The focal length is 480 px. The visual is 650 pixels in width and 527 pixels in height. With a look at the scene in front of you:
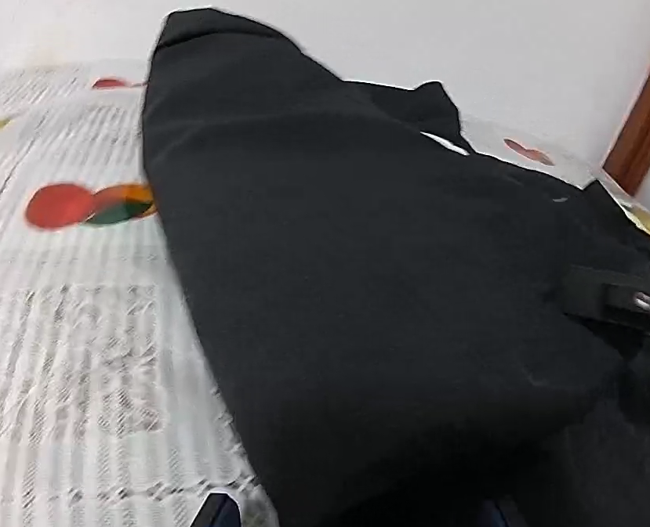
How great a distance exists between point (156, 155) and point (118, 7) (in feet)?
1.168

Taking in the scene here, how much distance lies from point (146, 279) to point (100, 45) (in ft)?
1.294

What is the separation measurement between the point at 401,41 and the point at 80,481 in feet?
1.820

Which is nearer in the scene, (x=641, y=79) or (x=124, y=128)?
(x=124, y=128)

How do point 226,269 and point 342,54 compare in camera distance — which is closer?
point 226,269

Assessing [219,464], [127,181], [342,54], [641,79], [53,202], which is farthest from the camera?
[641,79]

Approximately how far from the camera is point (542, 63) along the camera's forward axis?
0.578 meters

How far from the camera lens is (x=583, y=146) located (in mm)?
675

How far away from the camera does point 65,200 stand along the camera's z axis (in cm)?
23.4

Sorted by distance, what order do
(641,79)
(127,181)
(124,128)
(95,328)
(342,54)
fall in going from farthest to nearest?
(641,79), (342,54), (124,128), (127,181), (95,328)

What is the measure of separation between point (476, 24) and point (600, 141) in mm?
305

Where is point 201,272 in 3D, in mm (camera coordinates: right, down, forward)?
(-39, 2, 151)

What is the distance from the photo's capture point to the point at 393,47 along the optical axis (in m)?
0.535

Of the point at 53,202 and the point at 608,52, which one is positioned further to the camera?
the point at 608,52

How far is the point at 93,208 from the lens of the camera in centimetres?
23.4

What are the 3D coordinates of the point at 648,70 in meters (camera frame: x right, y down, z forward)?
(0.491, -0.344, 0.602)

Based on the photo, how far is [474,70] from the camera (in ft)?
1.874

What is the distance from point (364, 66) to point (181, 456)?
511 millimetres

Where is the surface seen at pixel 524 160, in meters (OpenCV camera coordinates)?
(0.236, -0.134, 0.544)

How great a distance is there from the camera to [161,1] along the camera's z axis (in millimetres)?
443

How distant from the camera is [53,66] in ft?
1.390

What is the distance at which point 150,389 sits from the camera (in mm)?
150

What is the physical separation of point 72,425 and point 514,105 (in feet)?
2.131
